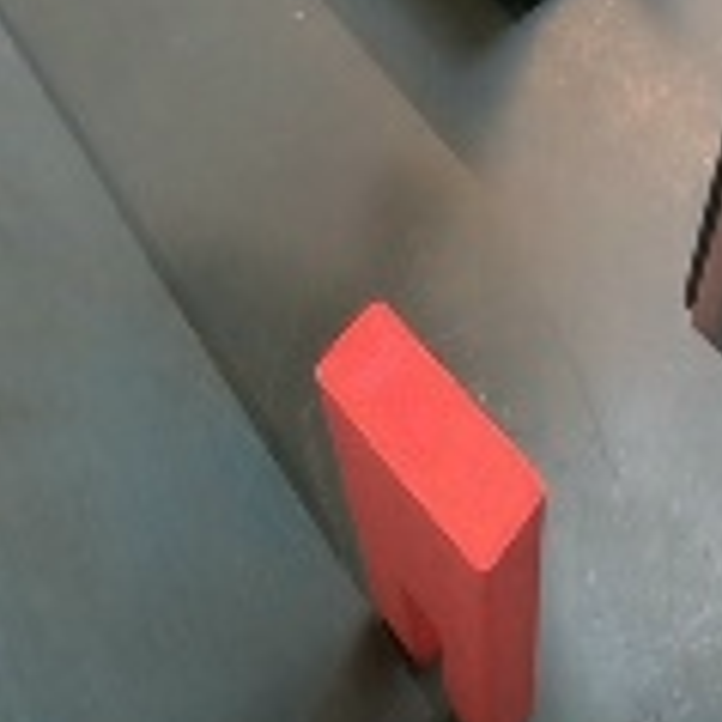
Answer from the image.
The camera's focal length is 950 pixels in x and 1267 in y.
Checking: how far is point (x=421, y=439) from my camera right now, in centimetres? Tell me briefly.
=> The depth of point (x=421, y=439) is 15.5 centimetres.
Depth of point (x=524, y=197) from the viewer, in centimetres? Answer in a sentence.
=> In this image, the depth of point (x=524, y=197) is roughly 29.1 centimetres.
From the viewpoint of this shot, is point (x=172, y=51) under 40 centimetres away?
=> yes
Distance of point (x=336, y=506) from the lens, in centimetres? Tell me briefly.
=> The distance between the lens and point (x=336, y=506) is 26.3 centimetres.
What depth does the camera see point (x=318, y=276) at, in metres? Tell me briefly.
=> Measured from the camera, point (x=318, y=276) is 0.291 metres away.
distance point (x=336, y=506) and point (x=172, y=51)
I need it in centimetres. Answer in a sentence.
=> Measured in 3D, the distance from point (x=336, y=506) to point (x=172, y=51) is 14.4 centimetres.
